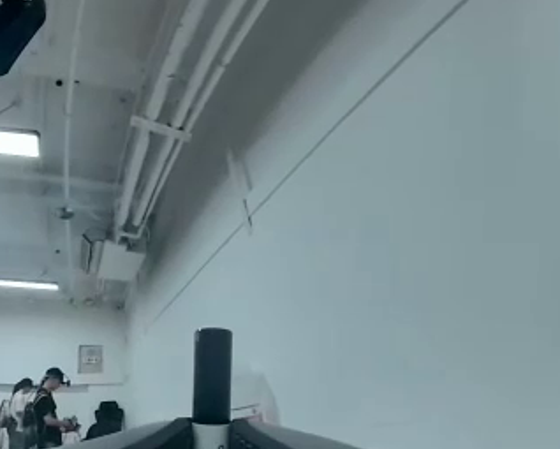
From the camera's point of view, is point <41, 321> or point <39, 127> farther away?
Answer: point <41, 321>
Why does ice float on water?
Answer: Ice floats because it is less dense than liquid water.
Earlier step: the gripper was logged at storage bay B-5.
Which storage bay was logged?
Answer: The logged storage bay was B-5.
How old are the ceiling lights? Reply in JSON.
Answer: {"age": null, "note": "can't tell from the photo"}
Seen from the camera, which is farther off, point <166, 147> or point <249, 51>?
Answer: point <249, 51>
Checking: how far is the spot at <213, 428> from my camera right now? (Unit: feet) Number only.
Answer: 0.3
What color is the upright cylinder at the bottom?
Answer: The upright cylinder is black.
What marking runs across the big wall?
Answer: A thin, dark diagonal line
